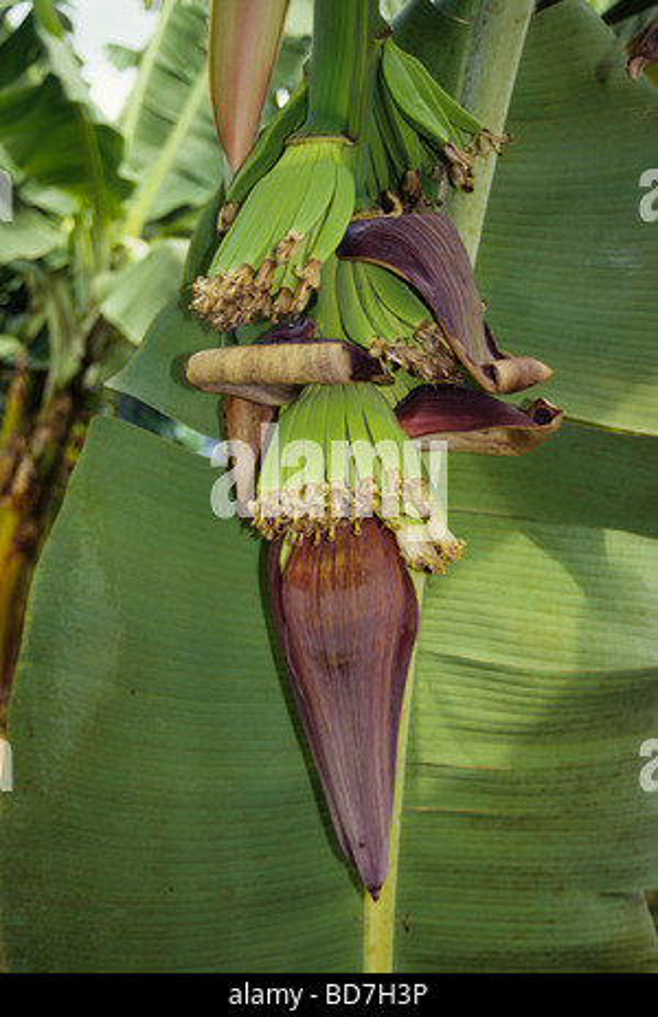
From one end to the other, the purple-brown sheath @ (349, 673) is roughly twenty-three centimetres.
